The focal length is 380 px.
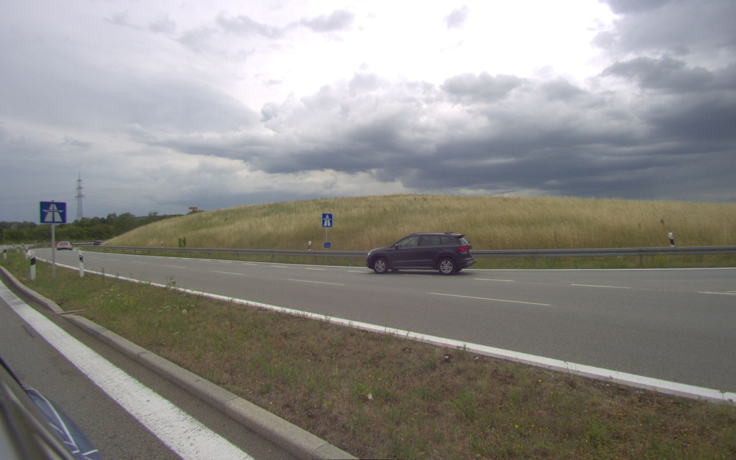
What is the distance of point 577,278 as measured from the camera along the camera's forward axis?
11973 mm

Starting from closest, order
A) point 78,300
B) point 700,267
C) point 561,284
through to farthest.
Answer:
point 78,300 < point 561,284 < point 700,267

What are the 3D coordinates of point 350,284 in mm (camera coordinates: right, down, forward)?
(-362, 1701, 12073)

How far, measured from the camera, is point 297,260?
88.6 feet

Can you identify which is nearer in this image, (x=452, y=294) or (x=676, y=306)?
(x=676, y=306)

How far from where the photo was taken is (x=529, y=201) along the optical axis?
126 feet

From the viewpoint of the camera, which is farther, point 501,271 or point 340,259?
point 340,259

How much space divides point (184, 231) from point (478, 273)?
46.3 meters

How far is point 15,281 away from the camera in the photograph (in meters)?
13.1

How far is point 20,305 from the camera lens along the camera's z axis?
8712 millimetres

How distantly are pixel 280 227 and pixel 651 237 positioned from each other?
1124 inches

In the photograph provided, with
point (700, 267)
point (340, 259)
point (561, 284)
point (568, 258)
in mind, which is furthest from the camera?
point (340, 259)

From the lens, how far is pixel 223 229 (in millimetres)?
43988

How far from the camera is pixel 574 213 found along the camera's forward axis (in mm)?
27021

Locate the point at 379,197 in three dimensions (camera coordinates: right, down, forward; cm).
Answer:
(261, -464, 5832)

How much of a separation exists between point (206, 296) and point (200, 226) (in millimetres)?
47353

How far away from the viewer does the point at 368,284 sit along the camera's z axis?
11.9 meters

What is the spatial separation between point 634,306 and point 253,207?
2416 inches

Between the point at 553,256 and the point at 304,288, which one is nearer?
the point at 304,288

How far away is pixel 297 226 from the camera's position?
36.7 m

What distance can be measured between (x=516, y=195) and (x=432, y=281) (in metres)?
35.0

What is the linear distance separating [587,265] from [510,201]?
24992mm

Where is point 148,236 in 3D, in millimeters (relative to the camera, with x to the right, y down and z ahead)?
(-28595, 1029, 51131)
